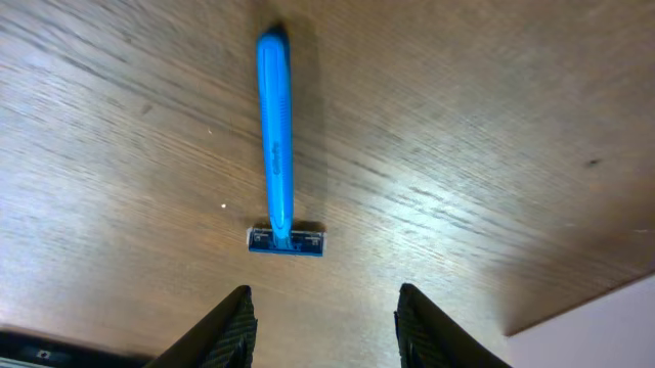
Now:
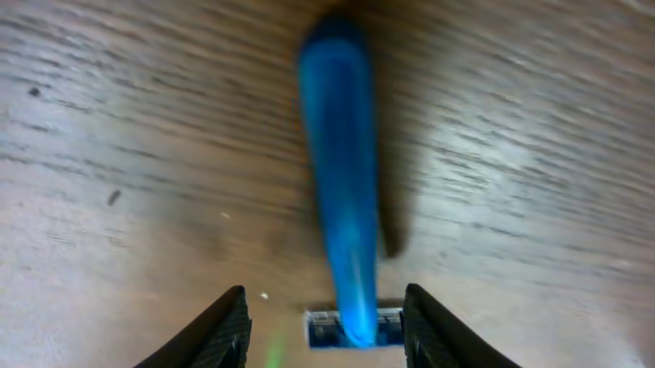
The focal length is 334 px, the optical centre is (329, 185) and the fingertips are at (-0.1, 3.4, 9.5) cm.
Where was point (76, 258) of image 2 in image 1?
[105, 154]
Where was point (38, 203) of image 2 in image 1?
[98, 106]
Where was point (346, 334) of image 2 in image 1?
[273, 240]
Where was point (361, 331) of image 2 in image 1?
[283, 232]
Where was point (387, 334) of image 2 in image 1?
[302, 245]
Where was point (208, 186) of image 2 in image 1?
[204, 110]
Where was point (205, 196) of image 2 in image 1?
[201, 117]
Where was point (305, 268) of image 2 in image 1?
[253, 183]
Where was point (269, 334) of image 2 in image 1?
[222, 238]
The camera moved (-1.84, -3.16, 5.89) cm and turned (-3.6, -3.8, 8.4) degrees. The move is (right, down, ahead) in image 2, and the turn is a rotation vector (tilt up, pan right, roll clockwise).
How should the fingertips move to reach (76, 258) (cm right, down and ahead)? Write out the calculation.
Match in image 1: (105, 154)
Lens distortion: small
With the camera's turn undone = (105, 154) rotated by (3.6, 3.8, -8.4) degrees = (131, 165)
Disparity in y = 165 - 258 = -93 px
Pixels from centre = 165 - 185 = -20 px
Depth = (focal length * move down - pixels from centre * move ahead) / disparity = (334 * (-3.16) - (-20) * 5.89) / (-93) = (-1055.44 - (-117.8)) / (-93) = -937.64 / (-93) = 10.1 cm
Right of the camera = (x - centre x) * depth / focal length = (76 - 329) * 10.1 / 334 = -7.7 cm
Down from the camera = (y - centre y) * depth / focal length = (258 - 185) * 10.1 / 334 = 2.2 cm
Offset = (right, down, depth) - fingertips = (-7.7, 2.2, 10.1) - (-0.1, 3.4, 9.5) = (-7.6, -1.2, 0.6) cm
Would the fingertips close on that exact spot? no
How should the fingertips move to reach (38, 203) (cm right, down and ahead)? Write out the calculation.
Match in image 1: (98, 106)
Lens distortion: small
With the camera's turn undone = (98, 106) rotated by (3.6, 3.8, -8.4) degrees = (116, 120)
Disparity in y = 120 - 203 = -83 px
Pixels from centre = 120 - 185 = -65 px
Depth = (focal length * move down - pixels from centre * move ahead) / disparity = (334 * (-3.16) - (-65) * 5.89) / (-83) = (-1055.44 - (-382.85)) / (-83) = -672.59 / (-83) = 8.1 cm
Right of the camera = (x - centre x) * depth / focal length = (38 - 329) * 8.1 / 334 = -7.1 cm
Down from the camera = (y - centre y) * depth / focal length = (203 - 185) * 8.1 / 334 = 0.4 cm
Offset = (right, down, depth) - fingertips = (-7.1, 0.4, 8.1) - (-0.1, 3.4, 9.5) = (-7.0, -3.0, -1.4) cm
Would the fingertips close on that exact spot? no
